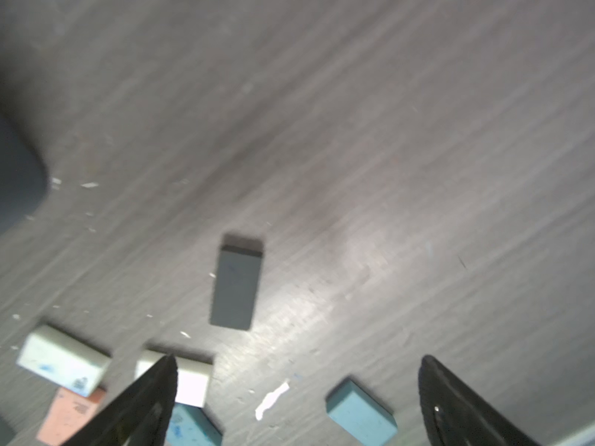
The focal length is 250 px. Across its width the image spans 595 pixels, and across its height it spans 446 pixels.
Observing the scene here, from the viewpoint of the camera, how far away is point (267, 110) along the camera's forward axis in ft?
0.44

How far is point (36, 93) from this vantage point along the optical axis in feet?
0.43

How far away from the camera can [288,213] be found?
5.67 inches

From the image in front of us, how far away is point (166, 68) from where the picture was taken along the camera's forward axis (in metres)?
0.13

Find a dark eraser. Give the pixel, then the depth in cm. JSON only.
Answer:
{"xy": [237, 287], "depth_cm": 14.8}

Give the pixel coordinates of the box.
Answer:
(0,181)

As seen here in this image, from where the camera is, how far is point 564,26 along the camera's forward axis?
122mm

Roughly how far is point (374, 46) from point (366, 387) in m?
0.19

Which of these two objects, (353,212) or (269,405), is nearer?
(353,212)

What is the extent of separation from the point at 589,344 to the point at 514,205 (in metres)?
0.11

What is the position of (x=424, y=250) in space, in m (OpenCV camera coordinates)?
(0.076, 0.015, 0.147)

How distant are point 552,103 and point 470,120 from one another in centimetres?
4.3

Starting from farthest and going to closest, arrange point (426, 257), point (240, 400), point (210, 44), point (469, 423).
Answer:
point (240, 400) > point (426, 257) > point (210, 44) > point (469, 423)

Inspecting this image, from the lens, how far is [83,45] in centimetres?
12.5

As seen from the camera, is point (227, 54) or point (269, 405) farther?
point (269, 405)

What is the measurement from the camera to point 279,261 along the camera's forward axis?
0.492ft

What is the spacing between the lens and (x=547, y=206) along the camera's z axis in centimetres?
14.1

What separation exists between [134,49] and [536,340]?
0.929 ft

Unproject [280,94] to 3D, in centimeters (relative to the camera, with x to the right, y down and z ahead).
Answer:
(-0.9, -6.2, 13.1)
